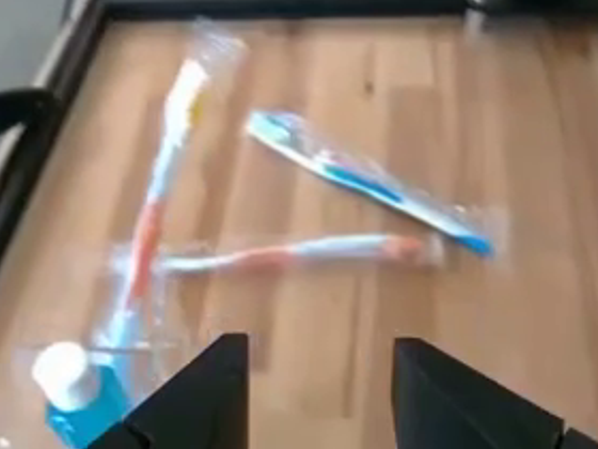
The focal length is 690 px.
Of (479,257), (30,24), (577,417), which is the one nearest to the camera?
(577,417)

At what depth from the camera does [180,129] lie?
1.671 ft

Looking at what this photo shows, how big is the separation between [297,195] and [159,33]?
0.749ft

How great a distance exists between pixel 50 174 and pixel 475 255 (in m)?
0.297

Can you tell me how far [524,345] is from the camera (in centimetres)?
37.5

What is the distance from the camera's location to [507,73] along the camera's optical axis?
0.523 metres

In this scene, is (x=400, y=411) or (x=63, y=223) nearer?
(x=400, y=411)

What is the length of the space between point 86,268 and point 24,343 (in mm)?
60

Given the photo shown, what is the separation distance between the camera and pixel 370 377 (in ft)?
1.212

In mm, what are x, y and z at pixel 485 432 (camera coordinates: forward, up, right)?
(73, -22, 20)

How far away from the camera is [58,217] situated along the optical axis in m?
0.462

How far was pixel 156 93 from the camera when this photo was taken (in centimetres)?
54.0

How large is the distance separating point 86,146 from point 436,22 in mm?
295

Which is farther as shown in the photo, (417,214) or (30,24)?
(30,24)

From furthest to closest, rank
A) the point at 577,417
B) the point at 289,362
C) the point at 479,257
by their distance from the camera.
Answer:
the point at 479,257 > the point at 289,362 > the point at 577,417

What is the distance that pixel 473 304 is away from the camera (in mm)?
395

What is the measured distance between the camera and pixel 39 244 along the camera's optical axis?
1.468 feet

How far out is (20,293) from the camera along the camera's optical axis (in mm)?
422

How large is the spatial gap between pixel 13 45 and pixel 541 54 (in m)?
2.061

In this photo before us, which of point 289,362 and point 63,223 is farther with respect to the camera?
point 63,223

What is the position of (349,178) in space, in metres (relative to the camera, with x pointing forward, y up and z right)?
(0.460, 0.030, 0.032)

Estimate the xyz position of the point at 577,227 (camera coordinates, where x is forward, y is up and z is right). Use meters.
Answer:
(0.425, -0.002, 0.167)
